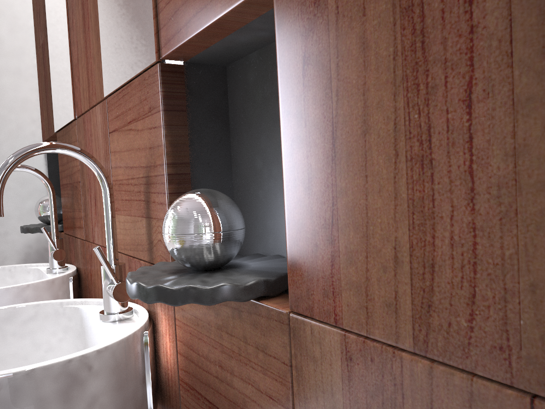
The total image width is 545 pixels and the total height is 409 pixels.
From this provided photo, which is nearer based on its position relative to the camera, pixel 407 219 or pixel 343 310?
pixel 407 219

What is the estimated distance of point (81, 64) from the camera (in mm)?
1167

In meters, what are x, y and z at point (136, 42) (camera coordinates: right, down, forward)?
(-0.22, -0.27, 0.80)

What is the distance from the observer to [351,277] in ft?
1.30

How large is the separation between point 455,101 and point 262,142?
44cm

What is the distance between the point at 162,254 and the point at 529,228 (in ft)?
1.99

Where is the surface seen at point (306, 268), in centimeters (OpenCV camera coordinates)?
(3, 6, 45)

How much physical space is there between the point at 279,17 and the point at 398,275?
10.4 inches

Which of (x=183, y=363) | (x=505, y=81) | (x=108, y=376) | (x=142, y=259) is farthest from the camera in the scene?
(x=142, y=259)

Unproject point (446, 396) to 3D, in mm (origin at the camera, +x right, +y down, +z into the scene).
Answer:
(116, 128, 324)

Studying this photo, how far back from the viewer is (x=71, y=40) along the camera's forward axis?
4.06 feet

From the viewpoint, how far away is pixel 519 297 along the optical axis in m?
0.28

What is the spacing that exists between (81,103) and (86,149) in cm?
11

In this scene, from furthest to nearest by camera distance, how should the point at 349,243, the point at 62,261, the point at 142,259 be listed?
the point at 62,261
the point at 142,259
the point at 349,243

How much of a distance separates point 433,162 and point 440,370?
0.14m

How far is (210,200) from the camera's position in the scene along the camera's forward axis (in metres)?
0.58

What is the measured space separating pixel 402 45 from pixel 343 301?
0.21m

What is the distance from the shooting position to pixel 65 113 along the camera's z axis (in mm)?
1357

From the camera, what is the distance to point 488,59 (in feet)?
0.92

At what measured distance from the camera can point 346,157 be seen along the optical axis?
15.4 inches

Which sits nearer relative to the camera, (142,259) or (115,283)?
(115,283)

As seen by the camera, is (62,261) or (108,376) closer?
(108,376)

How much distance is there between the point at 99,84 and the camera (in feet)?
3.40
